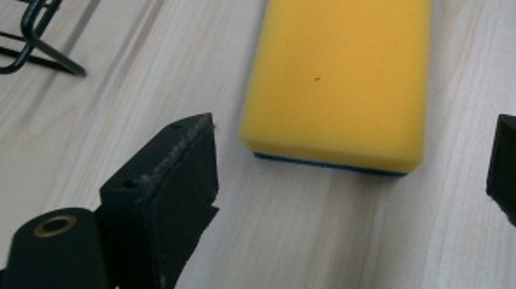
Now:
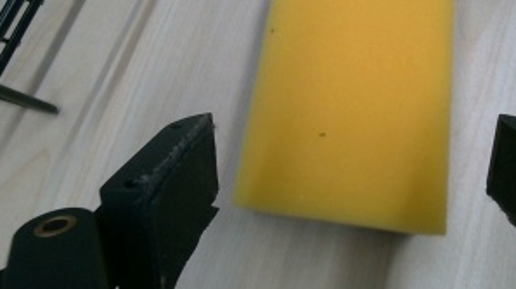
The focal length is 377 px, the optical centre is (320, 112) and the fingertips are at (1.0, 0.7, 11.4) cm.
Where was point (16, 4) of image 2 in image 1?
out of view
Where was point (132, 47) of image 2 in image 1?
[152, 20]
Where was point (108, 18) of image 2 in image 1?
out of view
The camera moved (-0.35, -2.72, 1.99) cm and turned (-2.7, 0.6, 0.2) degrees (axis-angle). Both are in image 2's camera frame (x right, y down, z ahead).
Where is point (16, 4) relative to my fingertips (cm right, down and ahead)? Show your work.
Same point in image 1: out of view, so can't triangulate
Estimated depth ≈ 13.1 cm
Right of the camera = (x - centre x) * depth / focal length = (16 - 320) * 13.1 / 377 = -10.6 cm
Down from the camera = (y - centre y) * depth / focal length = (4 - 112) * 13.1 / 377 = -3.8 cm
Offset = (right, down, depth) - fingertips = (-10.6, -3.8, 13.1) - (1.0, 0.7, 11.4) = (-11.6, -4.5, 1.7) cm
Between the fingers? no
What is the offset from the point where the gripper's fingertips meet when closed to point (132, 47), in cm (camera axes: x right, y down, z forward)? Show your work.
Same point in image 1: (152, 20)
Lens distortion: small
Without the rotation = (152, 20) rotated by (2.7, -0.6, -0.2) degrees = (145, 1)
Parallax in y = 1 - 47 = -46 px
Pixels from centre = 1 - 112 = -111 px
Depth = (focal length * move down - pixels from centre * move ahead) / parallax = (377 * (-2.72) - (-111) * 1.99) / (-46) = (-1025.44 - (-220.89)) / (-46) = -804.55 / (-46) = 17.5 cm
Right of the camera = (x - centre x) * depth / focal length = (132 - 320) * 17.5 / 377 = -8.7 cm
Down from the camera = (y - centre y) * depth / focal length = (47 - 112) * 17.5 / 377 = -3.0 cm
Offset = (right, down, depth) - fingertips = (-8.7, -3.0, 17.5) - (1.0, 0.7, 11.4) = (-9.7, -3.7, 6.1) cm
Between the fingers? no
